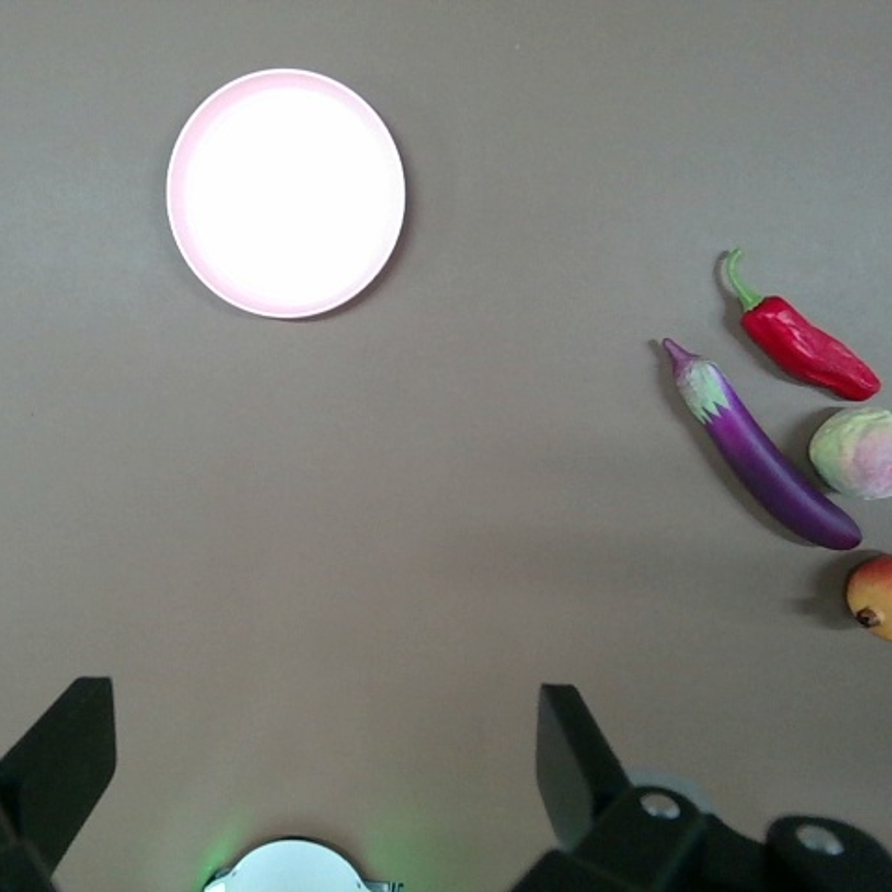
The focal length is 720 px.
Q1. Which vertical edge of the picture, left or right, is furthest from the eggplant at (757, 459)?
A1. left

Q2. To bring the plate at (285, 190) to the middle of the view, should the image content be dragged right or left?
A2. right

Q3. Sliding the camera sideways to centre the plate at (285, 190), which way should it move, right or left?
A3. left

